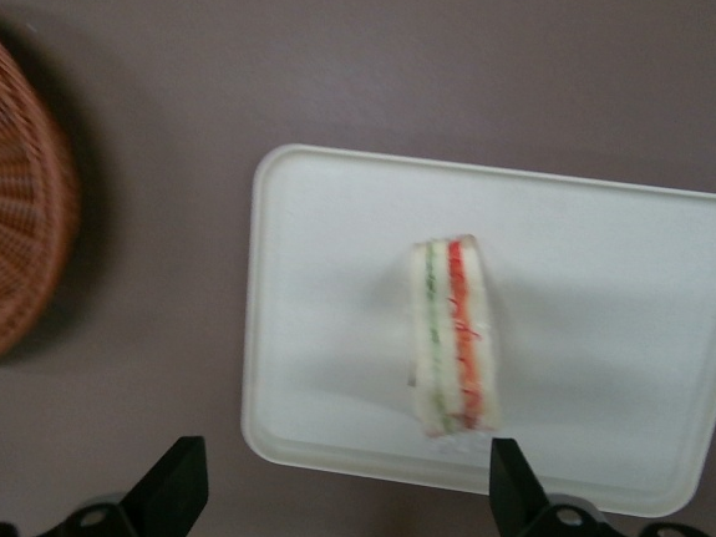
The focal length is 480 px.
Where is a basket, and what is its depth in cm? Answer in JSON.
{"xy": [19, 233], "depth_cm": 38.2}
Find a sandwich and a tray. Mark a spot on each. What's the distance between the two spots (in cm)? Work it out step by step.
Sandwich: pixel (452, 340), depth ≈ 34.2 cm
Tray: pixel (609, 295), depth ≈ 37.0 cm
Gap in the image plane ≈ 12.8 cm
Depth gap = 37.0 - 34.2 = 2.8 cm
Distance = √(gap in the image plane² + depth gap²) = √(12.8² + 2.8²) = 13.1 cm
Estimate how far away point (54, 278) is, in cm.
34.7
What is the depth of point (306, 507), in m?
0.435
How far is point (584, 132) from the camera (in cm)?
34.7
